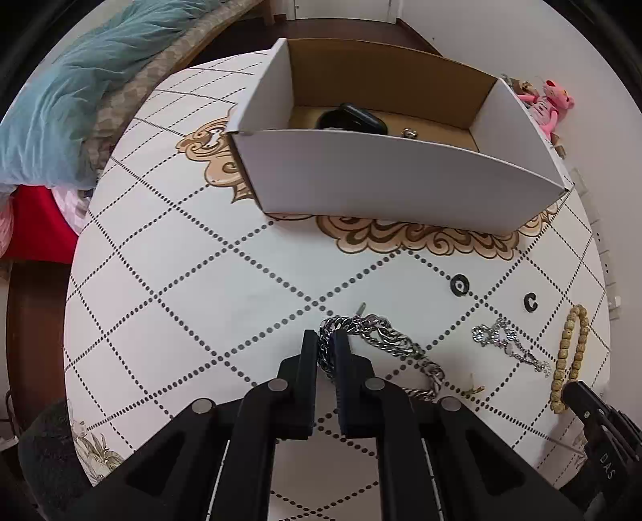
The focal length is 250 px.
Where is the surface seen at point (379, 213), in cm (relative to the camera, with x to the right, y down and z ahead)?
(3.4, -3.5, 14.4)

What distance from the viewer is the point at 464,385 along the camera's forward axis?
4.71 inches

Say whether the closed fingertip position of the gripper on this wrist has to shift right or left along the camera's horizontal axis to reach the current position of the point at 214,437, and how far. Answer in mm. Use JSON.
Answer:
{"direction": "left", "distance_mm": 33}

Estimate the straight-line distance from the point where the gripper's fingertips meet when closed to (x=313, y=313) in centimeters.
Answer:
1.3

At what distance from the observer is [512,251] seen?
0.474 ft

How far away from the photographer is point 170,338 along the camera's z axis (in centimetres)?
12.7

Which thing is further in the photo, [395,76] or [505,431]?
[395,76]

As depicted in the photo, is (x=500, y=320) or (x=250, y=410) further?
(x=500, y=320)

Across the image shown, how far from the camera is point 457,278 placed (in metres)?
0.138

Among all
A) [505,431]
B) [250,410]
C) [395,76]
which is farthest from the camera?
[395,76]

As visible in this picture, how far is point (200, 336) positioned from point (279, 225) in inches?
3.26

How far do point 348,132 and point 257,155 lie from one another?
0.142 feet

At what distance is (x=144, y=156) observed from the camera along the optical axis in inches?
6.78

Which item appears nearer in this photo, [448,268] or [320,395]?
[320,395]

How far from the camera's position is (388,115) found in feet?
0.582

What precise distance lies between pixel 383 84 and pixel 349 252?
0.476 ft

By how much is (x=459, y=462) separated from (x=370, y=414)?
0.034 m

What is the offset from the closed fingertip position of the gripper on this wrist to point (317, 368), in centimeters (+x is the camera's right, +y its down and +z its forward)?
(-0.2, 1.7, -0.5)

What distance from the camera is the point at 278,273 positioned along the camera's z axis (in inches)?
5.49

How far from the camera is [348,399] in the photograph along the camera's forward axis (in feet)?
0.244

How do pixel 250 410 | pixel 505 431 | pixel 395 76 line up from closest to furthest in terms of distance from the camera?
pixel 250 410 → pixel 505 431 → pixel 395 76

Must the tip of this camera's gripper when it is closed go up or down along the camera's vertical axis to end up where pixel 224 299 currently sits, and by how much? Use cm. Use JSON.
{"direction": "up", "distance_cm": 1.9}

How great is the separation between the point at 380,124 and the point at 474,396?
0.598ft

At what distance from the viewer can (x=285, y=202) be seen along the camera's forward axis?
13.9 centimetres

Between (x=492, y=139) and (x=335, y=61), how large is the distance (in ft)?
0.463

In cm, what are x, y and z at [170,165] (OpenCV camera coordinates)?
(-13.0, -9.1, 16.6)

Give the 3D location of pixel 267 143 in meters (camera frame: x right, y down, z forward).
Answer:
(-0.024, -0.056, 0.095)
